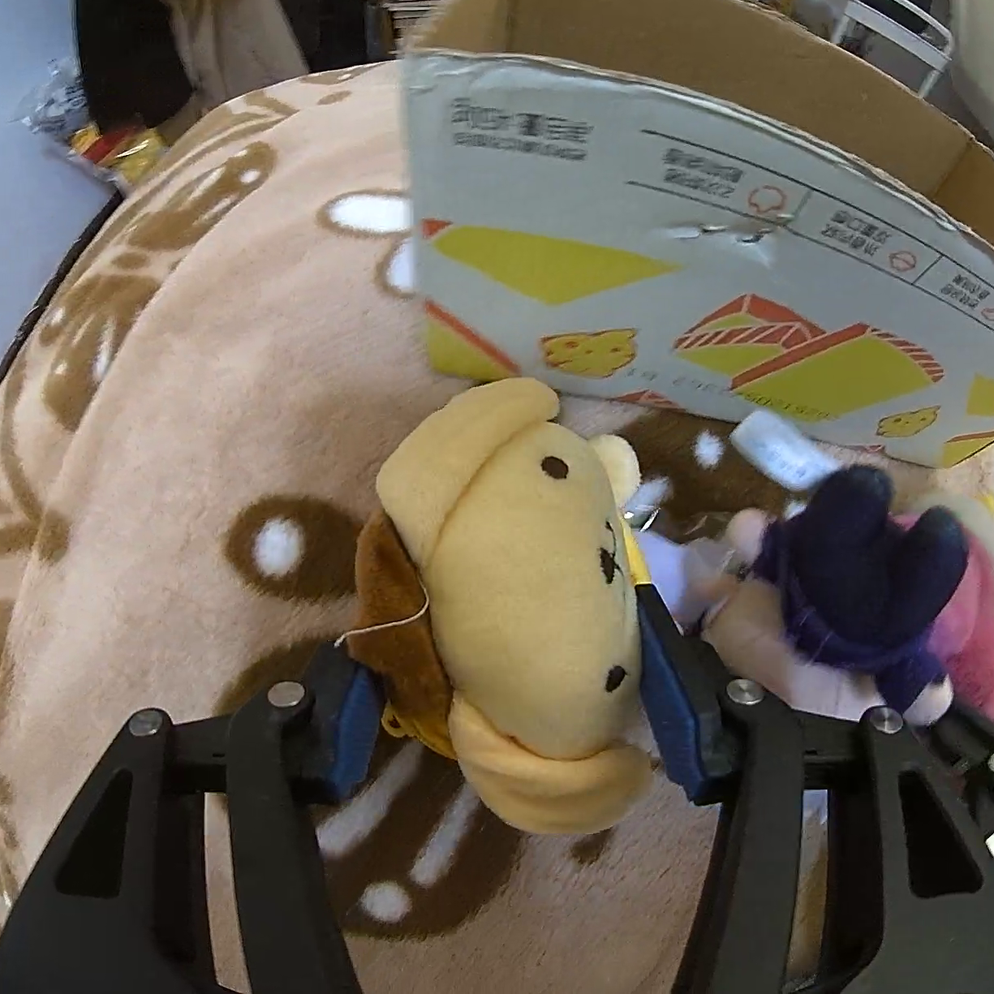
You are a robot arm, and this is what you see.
Next: the blanket at [167, 471] or the cardboard box, which is closer to the camera?
(A) the cardboard box
(B) the blanket
A
The yellow plush dog — how wide is it in reality?
(A) 2.6 centimeters
(B) 5.6 centimeters
B
what depth is the yellow plush dog at
(A) 37.5 centimeters
(B) 9.5 centimeters
(C) 18.9 centimeters
B
